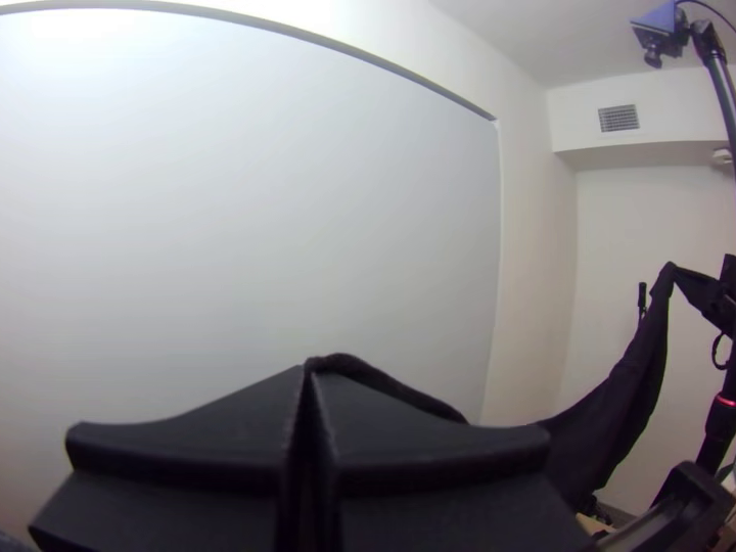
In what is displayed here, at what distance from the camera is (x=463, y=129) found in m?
1.162

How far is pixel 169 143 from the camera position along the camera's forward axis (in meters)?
0.621

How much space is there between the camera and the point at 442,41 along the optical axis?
43.29 inches

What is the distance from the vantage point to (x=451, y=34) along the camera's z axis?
113.8 cm

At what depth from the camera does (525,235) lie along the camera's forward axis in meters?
1.424

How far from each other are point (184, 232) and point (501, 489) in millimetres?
742

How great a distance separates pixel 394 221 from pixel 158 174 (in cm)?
62.2

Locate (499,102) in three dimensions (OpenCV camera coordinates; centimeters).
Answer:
(58.8, -72.6, 130.5)

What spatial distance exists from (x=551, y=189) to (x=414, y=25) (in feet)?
3.409

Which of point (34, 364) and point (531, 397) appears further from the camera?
point (531, 397)

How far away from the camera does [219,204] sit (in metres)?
0.697

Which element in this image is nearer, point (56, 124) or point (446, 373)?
point (56, 124)

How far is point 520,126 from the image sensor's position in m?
1.408

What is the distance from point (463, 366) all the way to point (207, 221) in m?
0.977

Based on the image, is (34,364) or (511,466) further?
(34,364)

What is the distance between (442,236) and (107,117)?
3.202 ft

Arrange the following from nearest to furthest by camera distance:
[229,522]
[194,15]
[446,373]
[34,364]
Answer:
1. [229,522]
2. [34,364]
3. [194,15]
4. [446,373]

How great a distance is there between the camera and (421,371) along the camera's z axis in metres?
1.088

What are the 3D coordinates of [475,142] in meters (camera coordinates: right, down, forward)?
(0.415, -0.488, 1.205)

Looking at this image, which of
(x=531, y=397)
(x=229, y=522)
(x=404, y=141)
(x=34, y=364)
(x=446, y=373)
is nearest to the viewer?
(x=229, y=522)

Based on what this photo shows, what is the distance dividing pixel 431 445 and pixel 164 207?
2.421ft

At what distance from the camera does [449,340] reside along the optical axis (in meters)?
1.155

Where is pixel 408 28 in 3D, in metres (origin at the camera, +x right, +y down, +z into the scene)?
(0.180, -0.852, 1.001)
